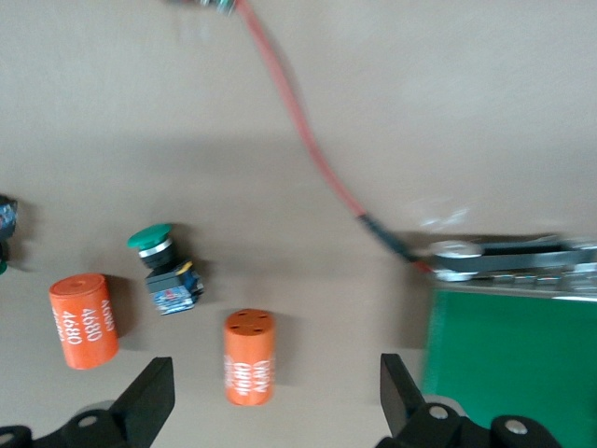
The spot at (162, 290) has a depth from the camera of 12.6 inches.
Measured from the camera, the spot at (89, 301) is 12.9 inches away.
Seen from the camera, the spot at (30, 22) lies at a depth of 11.3 inches.
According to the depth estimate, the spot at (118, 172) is 12.6 inches from the camera.
